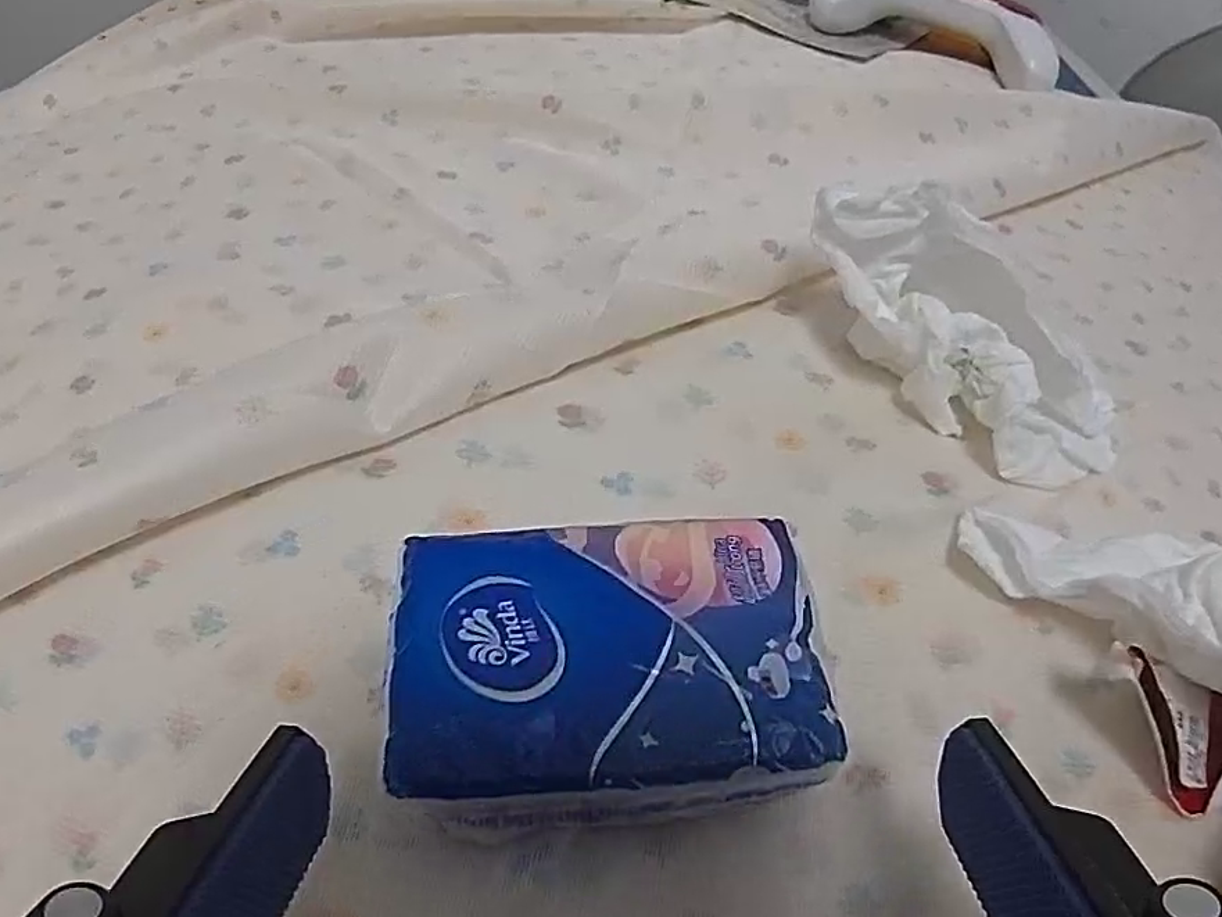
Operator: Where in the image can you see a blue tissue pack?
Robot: 611,677
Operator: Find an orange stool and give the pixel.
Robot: I don't see the orange stool anywhere in the frame.
